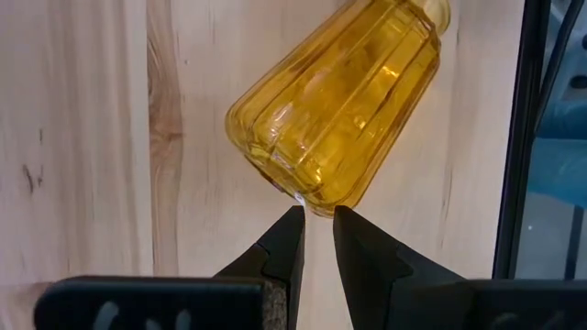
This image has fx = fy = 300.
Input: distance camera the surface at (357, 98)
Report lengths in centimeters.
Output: 11.4 cm
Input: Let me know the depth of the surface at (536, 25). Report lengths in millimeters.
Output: 198 mm
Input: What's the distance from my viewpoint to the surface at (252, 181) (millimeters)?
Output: 162 mm
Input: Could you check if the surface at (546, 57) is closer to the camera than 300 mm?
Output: yes
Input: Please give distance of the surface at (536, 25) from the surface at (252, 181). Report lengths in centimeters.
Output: 21.5 cm
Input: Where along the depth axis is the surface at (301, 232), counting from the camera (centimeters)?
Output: 8.3 cm
